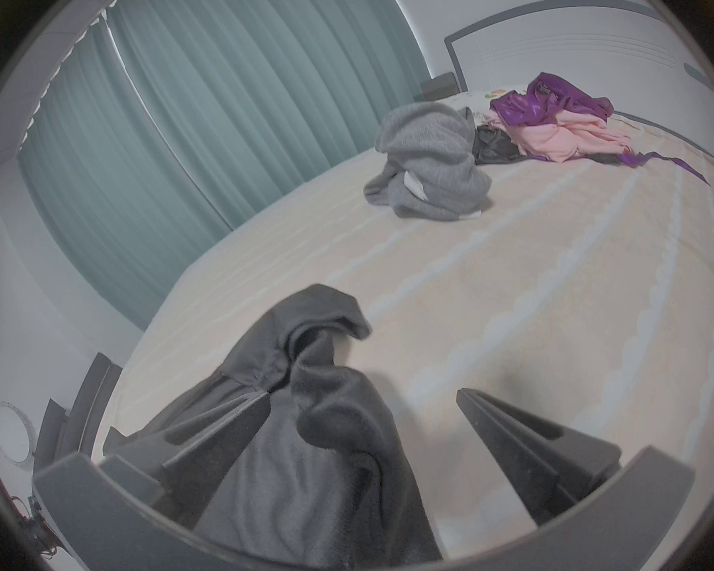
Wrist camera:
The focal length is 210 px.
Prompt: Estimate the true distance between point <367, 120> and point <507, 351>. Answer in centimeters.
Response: About 148.2cm

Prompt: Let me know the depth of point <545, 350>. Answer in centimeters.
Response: About 8.9cm

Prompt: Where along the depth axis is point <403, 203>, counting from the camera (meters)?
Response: About 0.237m

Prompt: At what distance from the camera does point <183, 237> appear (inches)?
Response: About 47.4in

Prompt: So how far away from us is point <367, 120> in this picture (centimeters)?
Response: About 110.9cm

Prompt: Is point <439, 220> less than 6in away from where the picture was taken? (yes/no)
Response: No

